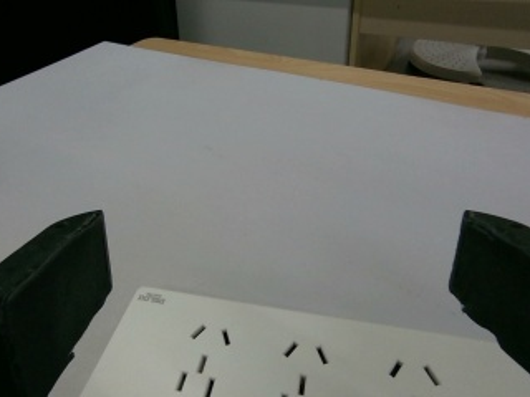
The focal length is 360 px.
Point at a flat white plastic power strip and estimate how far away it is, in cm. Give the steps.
Location: (310, 351)
Endpoints: (110, 342), (487, 342)
Apparent size = 487 - 110 = 377 px
Physical size ≈ 16.9 cm
Distance = focal length * physical size / apparent size = 360 * 16.9 / 377 = 16.1 cm
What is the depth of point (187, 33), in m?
1.728
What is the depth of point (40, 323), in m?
0.066
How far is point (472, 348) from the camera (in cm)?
15.1
